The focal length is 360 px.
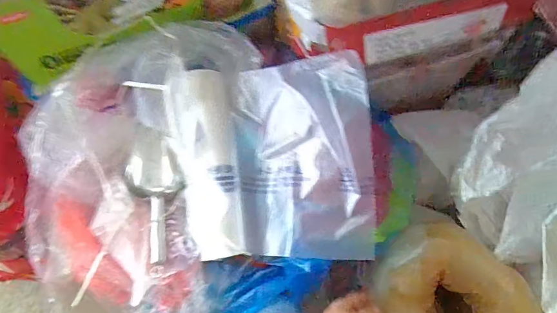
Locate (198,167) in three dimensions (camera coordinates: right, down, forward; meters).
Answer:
(-0.103, 0.015, 0.471)

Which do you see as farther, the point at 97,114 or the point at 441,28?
the point at 97,114

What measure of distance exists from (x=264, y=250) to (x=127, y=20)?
35.6 cm

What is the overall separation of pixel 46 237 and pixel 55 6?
10.91 inches

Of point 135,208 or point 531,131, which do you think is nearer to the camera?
point 135,208

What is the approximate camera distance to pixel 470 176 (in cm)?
51.8

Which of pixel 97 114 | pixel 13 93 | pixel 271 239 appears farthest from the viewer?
pixel 13 93

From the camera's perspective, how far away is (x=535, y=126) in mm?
528

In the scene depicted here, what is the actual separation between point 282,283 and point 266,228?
0.253 ft

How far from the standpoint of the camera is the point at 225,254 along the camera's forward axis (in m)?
0.465

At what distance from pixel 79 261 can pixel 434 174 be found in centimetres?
53.6

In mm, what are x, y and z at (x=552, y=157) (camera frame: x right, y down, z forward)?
(410, 1, 546)

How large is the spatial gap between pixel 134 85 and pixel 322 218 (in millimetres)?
289

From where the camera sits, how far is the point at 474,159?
1.724 feet

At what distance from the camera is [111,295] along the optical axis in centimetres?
44.5

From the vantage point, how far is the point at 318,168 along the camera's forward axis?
46.6cm

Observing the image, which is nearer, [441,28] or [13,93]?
[441,28]

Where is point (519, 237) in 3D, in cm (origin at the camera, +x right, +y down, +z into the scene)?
(38.0, 12.8, 57.6)

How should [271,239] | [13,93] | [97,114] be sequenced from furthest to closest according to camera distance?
1. [13,93]
2. [97,114]
3. [271,239]

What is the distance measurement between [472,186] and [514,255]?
16.9 centimetres

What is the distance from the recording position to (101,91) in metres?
0.485

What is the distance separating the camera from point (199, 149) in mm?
472

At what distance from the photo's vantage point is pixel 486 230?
0.576 m
